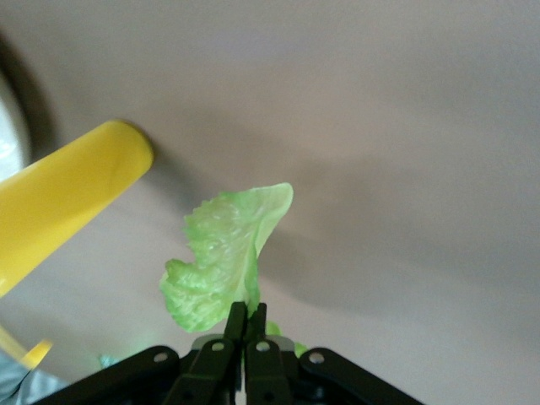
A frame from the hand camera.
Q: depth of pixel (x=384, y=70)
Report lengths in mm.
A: 163 mm
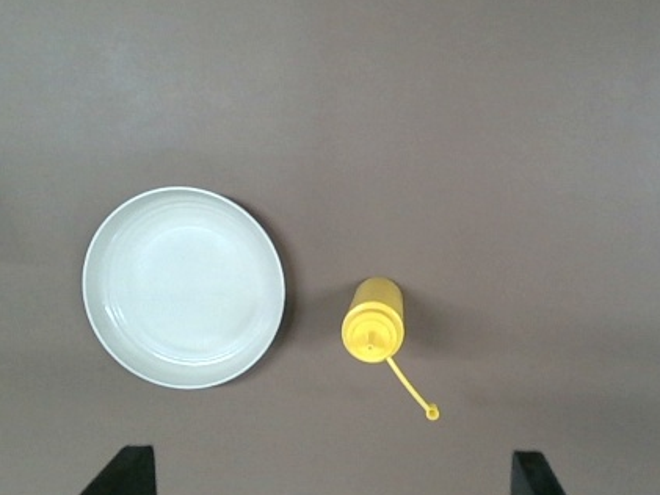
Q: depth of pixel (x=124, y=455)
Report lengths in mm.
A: 148 mm
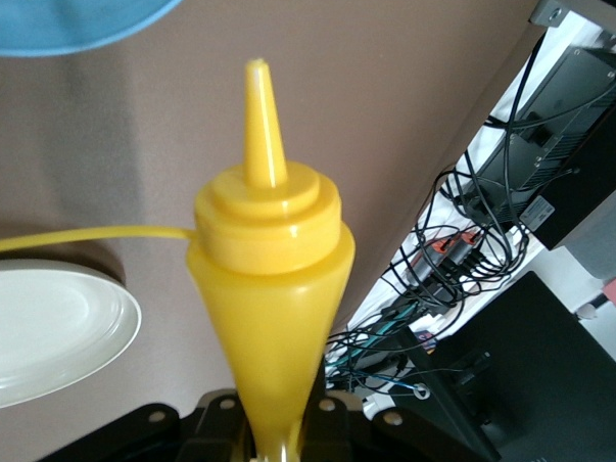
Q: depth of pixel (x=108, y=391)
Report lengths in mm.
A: 499 mm
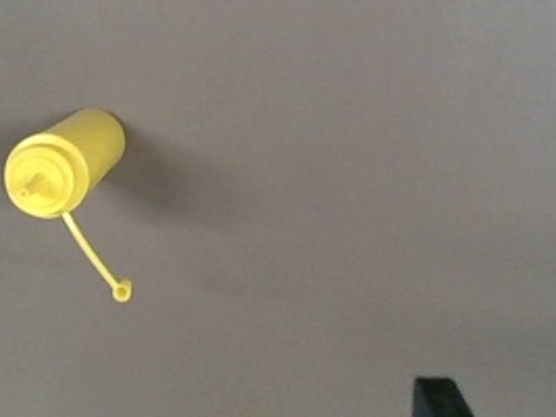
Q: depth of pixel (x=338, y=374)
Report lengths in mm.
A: 624 mm
